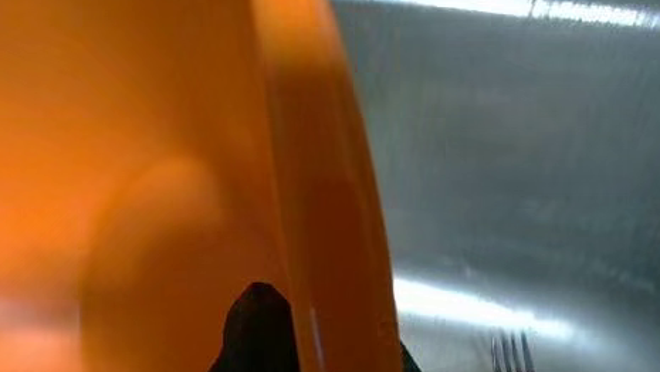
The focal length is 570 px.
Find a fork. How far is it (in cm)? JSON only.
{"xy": [511, 358], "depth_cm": 28.9}
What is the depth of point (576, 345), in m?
0.285
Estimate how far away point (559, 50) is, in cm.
23.5
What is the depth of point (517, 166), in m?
0.271
